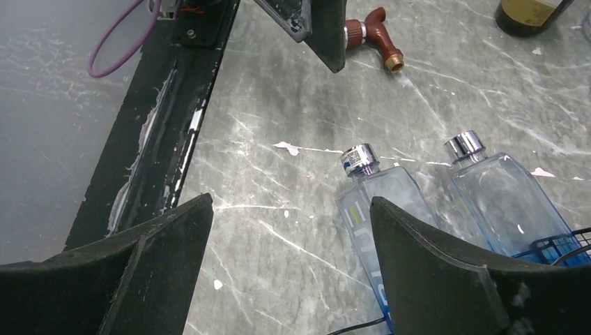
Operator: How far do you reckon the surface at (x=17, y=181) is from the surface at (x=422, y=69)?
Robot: approximately 0.556 meters
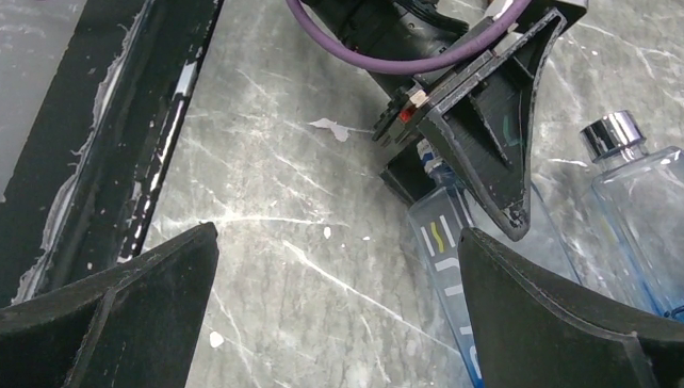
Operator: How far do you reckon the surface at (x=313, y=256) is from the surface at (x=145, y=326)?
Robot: approximately 0.236 meters
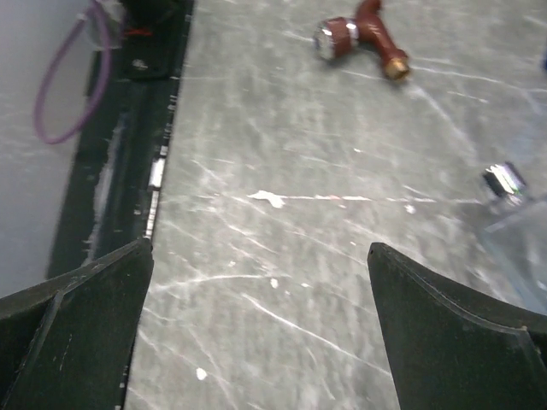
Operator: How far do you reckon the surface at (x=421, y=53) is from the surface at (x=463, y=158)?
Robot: approximately 0.122 meters
